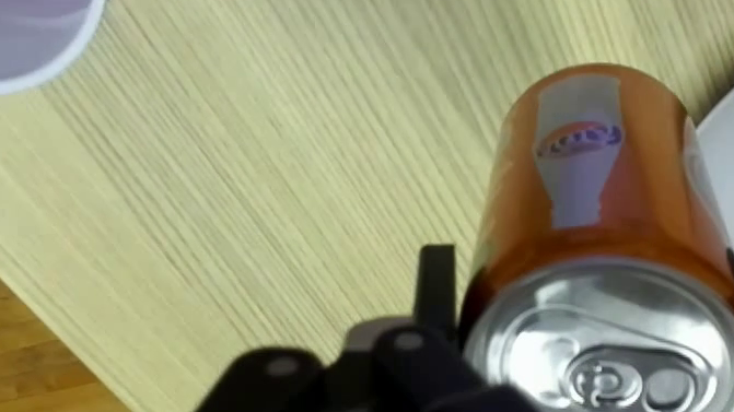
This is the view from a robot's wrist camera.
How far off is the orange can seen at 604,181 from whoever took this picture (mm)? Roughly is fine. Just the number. 150
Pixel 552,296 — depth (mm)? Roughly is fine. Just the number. 135
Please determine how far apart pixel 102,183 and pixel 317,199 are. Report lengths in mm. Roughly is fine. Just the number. 102
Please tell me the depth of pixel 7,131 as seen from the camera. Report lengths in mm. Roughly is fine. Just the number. 380
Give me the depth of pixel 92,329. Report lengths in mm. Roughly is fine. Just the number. 447
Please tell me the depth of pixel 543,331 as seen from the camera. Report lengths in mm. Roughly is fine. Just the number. 138
